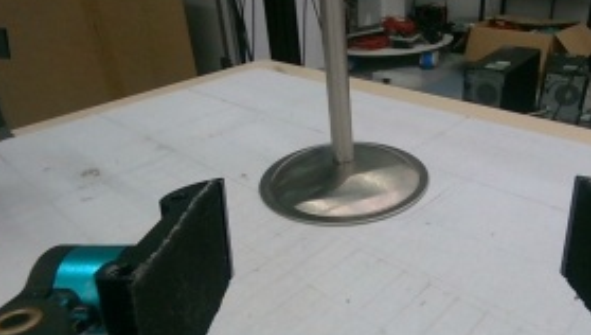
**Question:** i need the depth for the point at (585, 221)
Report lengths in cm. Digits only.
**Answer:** 8.9

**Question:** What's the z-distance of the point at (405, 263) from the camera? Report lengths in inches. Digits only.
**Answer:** 11.6

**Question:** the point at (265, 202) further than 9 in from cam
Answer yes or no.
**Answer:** yes

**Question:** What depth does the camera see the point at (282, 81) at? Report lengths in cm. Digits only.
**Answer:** 69.5

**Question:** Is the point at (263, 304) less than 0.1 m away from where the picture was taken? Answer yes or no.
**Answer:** no

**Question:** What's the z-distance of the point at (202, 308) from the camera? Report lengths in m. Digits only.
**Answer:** 0.087

